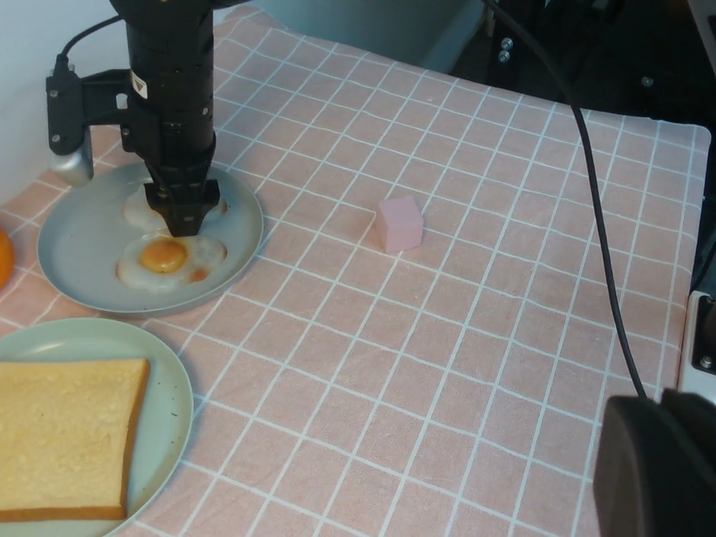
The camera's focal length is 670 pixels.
Is the width of the pink cube near (399,224) larger than 0.99 inches? Yes or no? Yes.
Someone wants to drag the egg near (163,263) to the pink cube near (399,224). Do they drag it right or left in the picture? Right.
